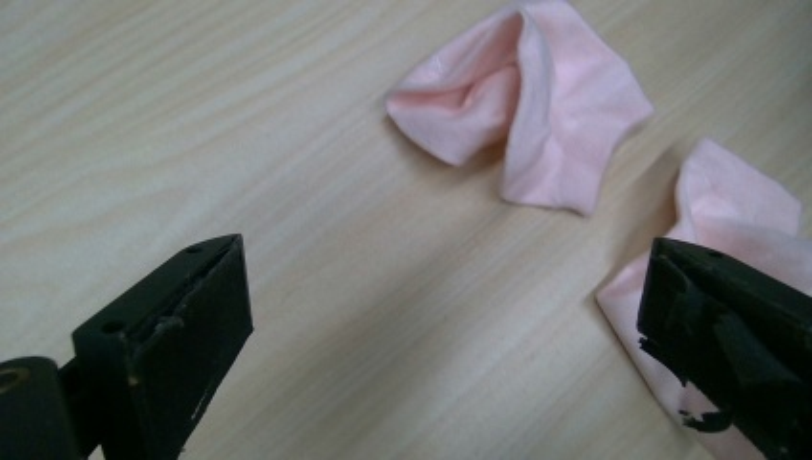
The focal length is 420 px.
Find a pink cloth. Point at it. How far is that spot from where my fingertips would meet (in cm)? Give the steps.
Where the fingertips would meet: at (441, 257), depth ≈ 11.4 cm
Pink cloth: at (529, 81), depth ≈ 15.4 cm
Forward = object depth − fingertip depth = 15.4 − 11.4 = 4.0 cm
Right of the fingertips ≈ 3.6 cm
Down from the fingertips ≈ -6.3 cm
Straight-line distance = √(forward² + right² + down²) = √(4.0² + 3.6² + (-6.3)²) = 8.3 cm
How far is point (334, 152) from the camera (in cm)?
17.8
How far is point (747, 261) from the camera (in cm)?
17.0
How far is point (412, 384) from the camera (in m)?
0.16
